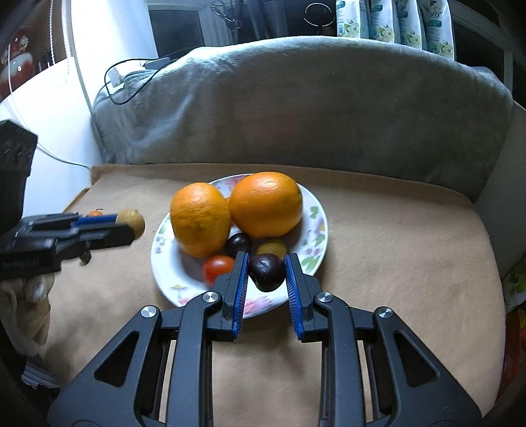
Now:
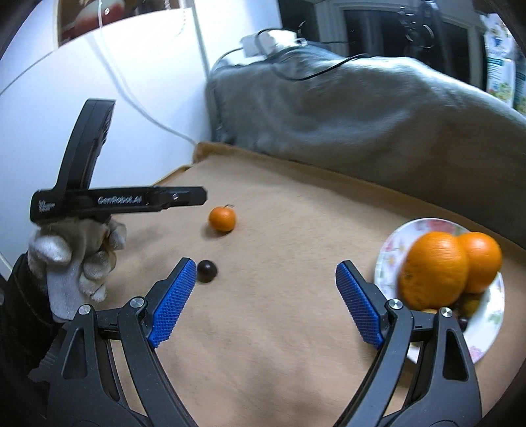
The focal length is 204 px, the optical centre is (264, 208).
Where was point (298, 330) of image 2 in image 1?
[122, 283]
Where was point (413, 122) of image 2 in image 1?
[197, 100]
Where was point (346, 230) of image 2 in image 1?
[167, 206]
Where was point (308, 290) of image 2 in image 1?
[132, 254]
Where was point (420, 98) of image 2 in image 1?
[197, 78]
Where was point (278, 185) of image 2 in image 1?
[136, 185]
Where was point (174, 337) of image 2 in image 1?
[69, 303]
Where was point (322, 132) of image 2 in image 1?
[150, 135]
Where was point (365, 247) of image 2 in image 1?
hidden
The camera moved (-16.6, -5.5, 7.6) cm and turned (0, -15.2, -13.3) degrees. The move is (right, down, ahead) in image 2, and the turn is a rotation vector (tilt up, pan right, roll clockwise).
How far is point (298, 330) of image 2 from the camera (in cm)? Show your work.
Match in image 1: (122, 283)
Lens distortion: too large to triangulate
Depth ~ 15.9 cm
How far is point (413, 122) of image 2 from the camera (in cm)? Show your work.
Match in image 1: (197, 100)
Lens distortion: too large to triangulate
Depth ~ 17.4 cm
